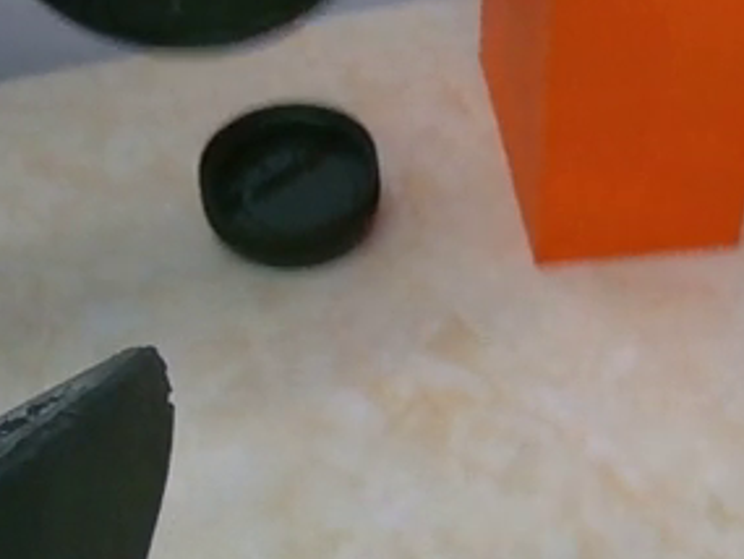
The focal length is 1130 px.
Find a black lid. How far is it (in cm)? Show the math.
Pixel: (293, 163)
Opposite edges: (199, 186), (379, 186)
Span in the image = 379 - 199 = 180 px
Physical span ≈ 9.0 cm
Depth = focal length · physical span / span in the image = 1130 · 9.0 / 180 = 56.5 cm
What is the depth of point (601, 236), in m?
0.576
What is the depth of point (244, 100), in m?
0.696
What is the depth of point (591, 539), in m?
0.453
